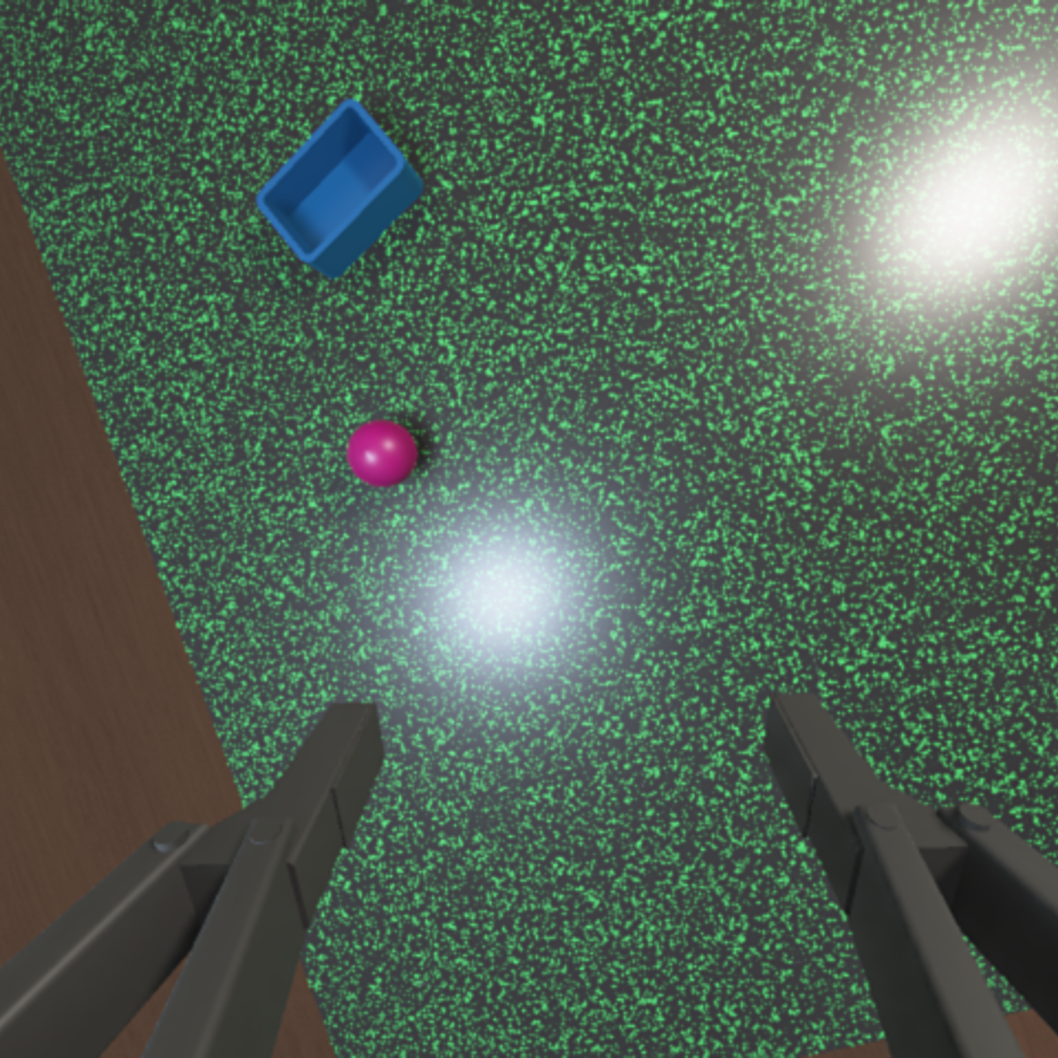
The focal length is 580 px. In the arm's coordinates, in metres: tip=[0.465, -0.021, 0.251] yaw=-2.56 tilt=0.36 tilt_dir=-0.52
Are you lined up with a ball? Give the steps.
Ball: pixel (382, 452)
Spot straight below the gripper: (636, 581)
Error right in the image ≈ -0.149 m
Error up in the image ≈ 0.084 m
Image right, in the arm's axes = (cos(yaw), sin(yaw)) = (cos(-2.56), sin(-2.56)) = (-0.836, -0.549)
Image up, in the arm's axes = (-sin(yaw), cos(yaw)) = (0.549, -0.836)
Move = error right * image right + error up * image up = -0.149 * (-0.836, -0.549) + 0.084 * (0.549, -0.836) = (0.171, 0.012) m
New position = tip + move = (0.465, -0.021) + (0.171, 0.012) = (0.636, -0.009) m
Distance to move = sqrt(0.171^2 + 0.012^2) = 0.171 m
Lined up (within 0.02 m)? 0.171 >= 0.02, so no
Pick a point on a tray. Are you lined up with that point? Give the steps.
Tray: pixel (338, 188)
Spot straight below the gripper: (636, 581)
Error right in the image ≈ -0.193 m
Error up in the image ≈ 0.265 m
Image right, in the arm's axes = (cos(yaw), sin(yaw)) = (cos(-2.56), sin(-2.56)) = (-0.836, -0.549)
Image up, in the arm's axes = (-sin(yaw), cos(yaw)) = (0.549, -0.836)
Move = error right * image right + error up * image up = -0.193 * (-0.836, -0.549) + 0.265 * (0.549, -0.836) = (0.307, -0.116) m
New position = tip + move = (0.465, -0.021) + (0.307, -0.116) = (0.772, -0.137) m
Distance to move = sqrt(0.307^2 + (-0.116)^2) = 0.328 m
Lined up (within 0.02 m)? 0.328 >= 0.02, so no
